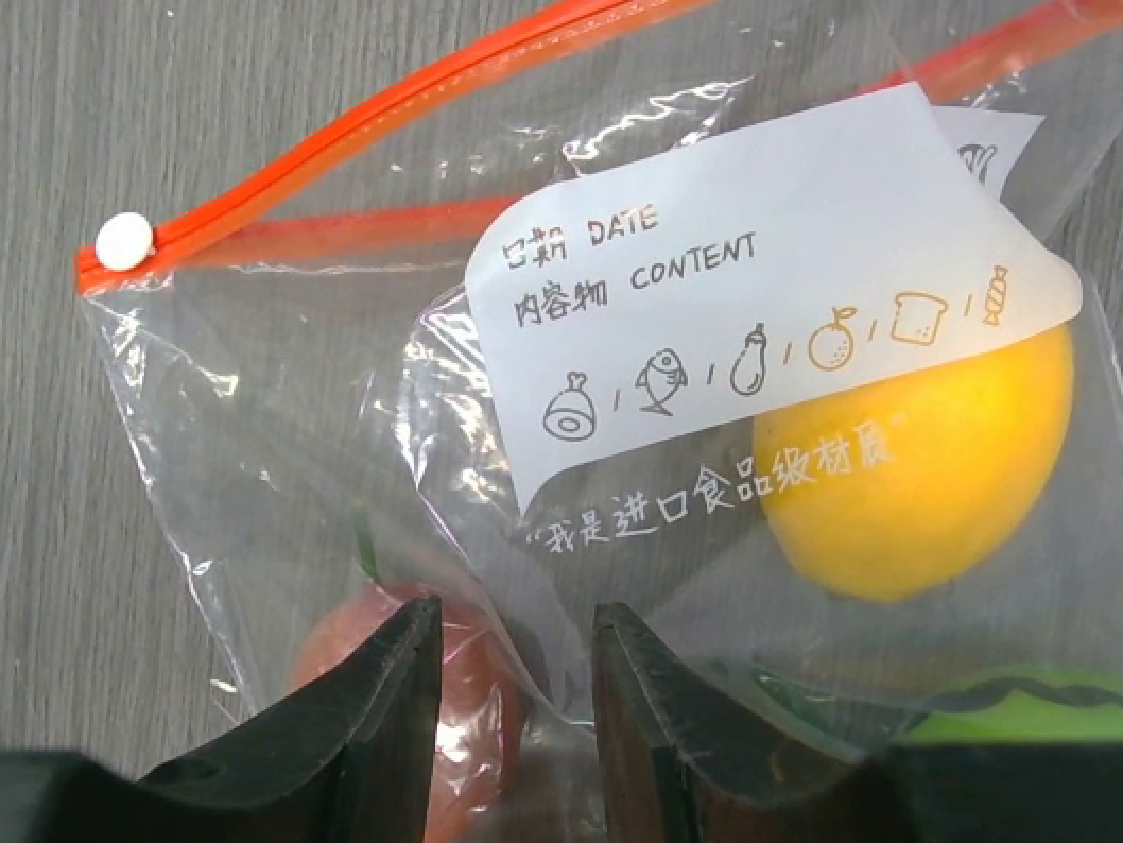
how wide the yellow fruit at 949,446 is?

6.4cm

